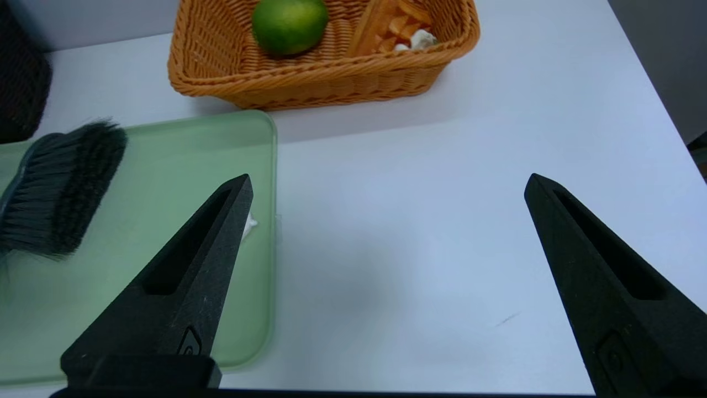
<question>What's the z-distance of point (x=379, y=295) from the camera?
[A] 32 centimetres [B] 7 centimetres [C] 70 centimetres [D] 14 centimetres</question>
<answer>[A] 32 centimetres</answer>
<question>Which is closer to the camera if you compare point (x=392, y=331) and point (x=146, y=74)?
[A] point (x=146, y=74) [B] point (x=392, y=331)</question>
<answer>[B] point (x=392, y=331)</answer>
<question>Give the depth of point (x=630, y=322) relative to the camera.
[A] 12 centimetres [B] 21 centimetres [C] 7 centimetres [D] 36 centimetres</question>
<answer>[C] 7 centimetres</answer>
